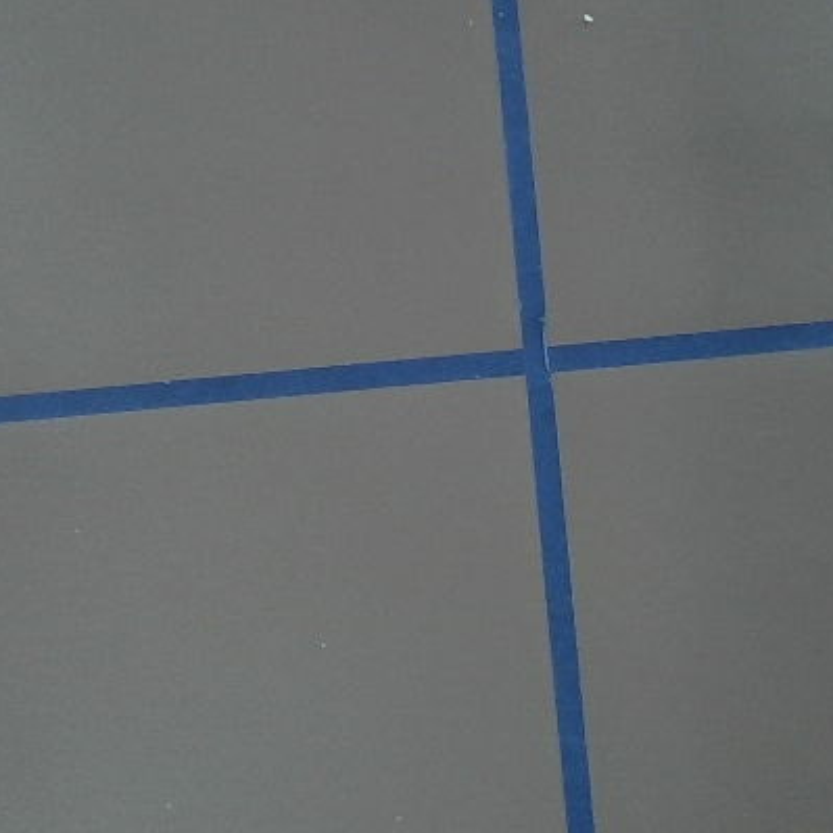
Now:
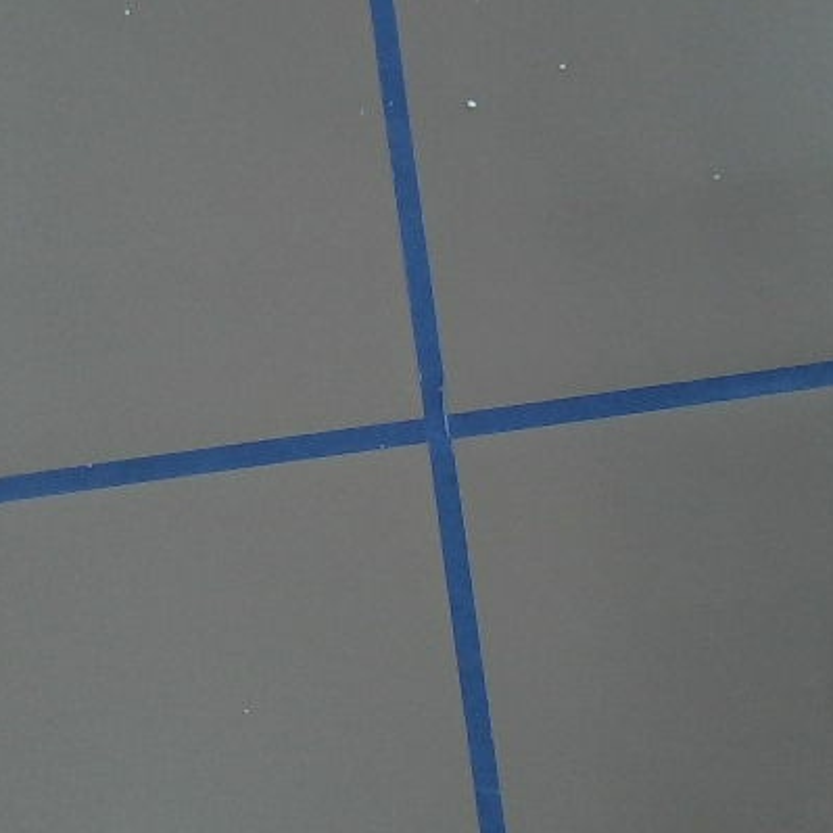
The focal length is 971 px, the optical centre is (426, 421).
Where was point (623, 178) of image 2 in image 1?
[746, 104]
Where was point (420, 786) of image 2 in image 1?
[502, 733]
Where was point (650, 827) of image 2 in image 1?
[741, 789]
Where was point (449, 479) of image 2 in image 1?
[547, 414]
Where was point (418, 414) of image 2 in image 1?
[517, 345]
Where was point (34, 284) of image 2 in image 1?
[116, 189]
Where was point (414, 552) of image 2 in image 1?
[506, 489]
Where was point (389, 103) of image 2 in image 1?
[500, 12]
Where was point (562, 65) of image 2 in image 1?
out of view
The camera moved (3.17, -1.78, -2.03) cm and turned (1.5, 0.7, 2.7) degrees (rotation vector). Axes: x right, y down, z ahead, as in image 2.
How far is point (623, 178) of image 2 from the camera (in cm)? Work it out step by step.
Match in image 1: (746, 104)
Lens distortion: small
Without the rotation = (746, 104) rotated by (-1.5, -0.7, -2.7) degrees = (716, 119)
Disparity in x = 716 - 623 = 93 px
Pixels from centre = 716 - 426 = 290 px
Depth = (focal length * move right - pixels from centre * move ahead) / disparity = (971 * 3.17 - 290 * (-2.03)) / 93 = (3078.07 - (-588.7)) / 93 = 3666.77 / 93 = 39.4 cm
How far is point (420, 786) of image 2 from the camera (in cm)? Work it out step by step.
Match in image 1: (502, 733)
Lens distortion: small
Without the rotation = (502, 733) rotated by (-1.5, -0.7, -2.7) degrees = (506, 757)
Disparity in x = 506 - 420 = 86 px
Pixels from centre = 506 - 426 = 80 px
Depth = (focal length * move right - pixels from centre * move ahead) / disparity = (971 * 3.17 - 80 * (-2.03)) / 86 = (3078.07 - (-162.4)) / 86 = 3240.47 / 86 = 37.7 cm
